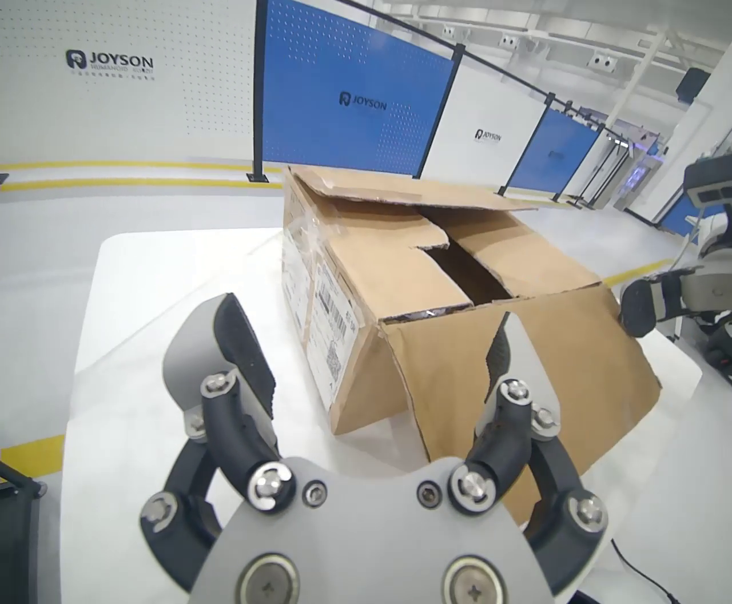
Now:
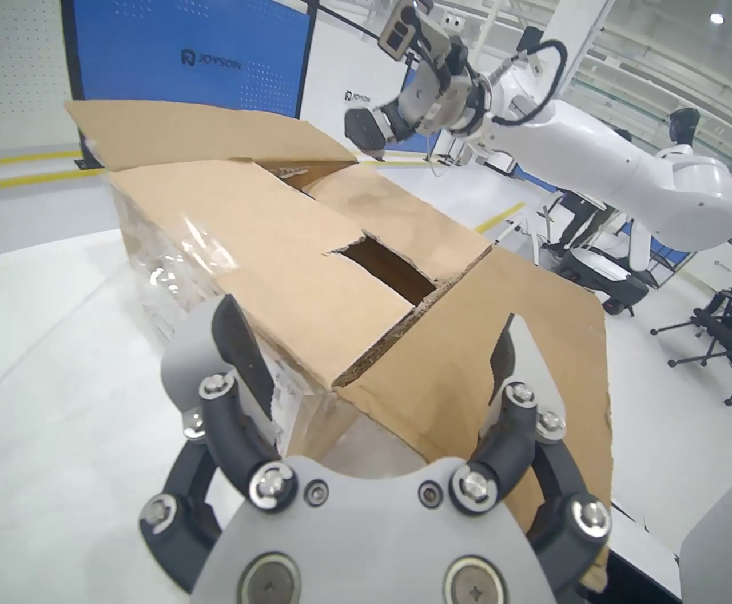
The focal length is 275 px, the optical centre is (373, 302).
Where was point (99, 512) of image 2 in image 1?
hidden
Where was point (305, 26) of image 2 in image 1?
[448, 70]
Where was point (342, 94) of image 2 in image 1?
[473, 132]
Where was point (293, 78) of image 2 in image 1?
[429, 117]
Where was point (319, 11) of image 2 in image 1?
[464, 57]
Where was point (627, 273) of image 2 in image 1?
out of view
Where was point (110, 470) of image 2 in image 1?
hidden
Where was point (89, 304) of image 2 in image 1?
[247, 278]
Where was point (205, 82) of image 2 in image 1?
[354, 120]
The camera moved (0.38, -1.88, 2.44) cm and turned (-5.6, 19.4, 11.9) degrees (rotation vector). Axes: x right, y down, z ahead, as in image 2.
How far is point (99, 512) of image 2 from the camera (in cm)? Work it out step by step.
Same point in image 1: hidden, so can't triangulate
Depth by eye ≈ 17.1 cm
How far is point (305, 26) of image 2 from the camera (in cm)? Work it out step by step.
Same point in image 1: (448, 70)
Lens distortion: too large to triangulate
Depth by eye ≈ 183.0 cm
